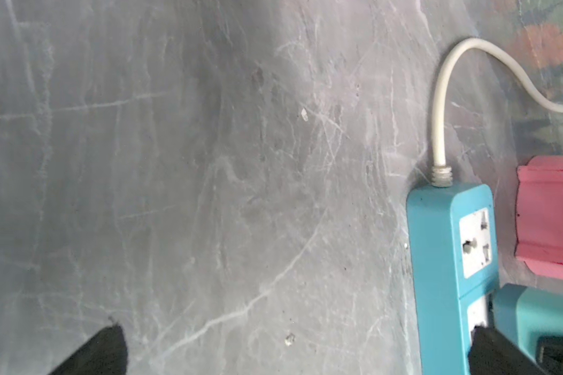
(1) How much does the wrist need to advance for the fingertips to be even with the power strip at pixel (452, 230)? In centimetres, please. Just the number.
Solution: 9.9
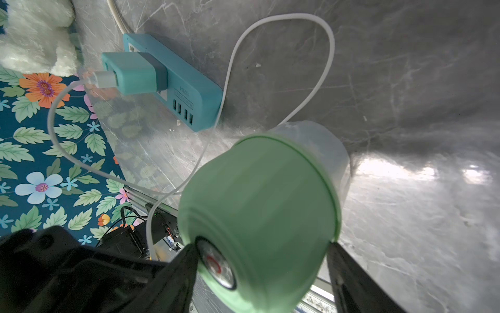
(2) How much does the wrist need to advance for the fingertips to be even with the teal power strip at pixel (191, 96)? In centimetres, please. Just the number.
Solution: 12.3
